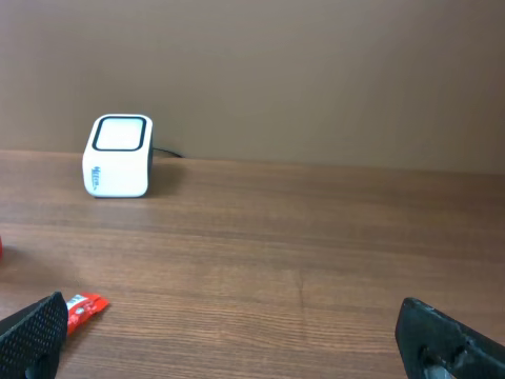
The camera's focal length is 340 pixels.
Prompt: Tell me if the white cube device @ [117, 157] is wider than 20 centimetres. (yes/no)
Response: no

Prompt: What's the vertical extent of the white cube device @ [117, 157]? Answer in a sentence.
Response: Its top is 8.5 centimetres up.

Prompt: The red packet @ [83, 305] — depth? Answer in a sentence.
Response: It's 30.2 centimetres away.

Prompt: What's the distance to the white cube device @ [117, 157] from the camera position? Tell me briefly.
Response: 47.3 centimetres, roughly.

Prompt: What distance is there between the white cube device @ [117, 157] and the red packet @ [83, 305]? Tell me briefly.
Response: 22.7 centimetres

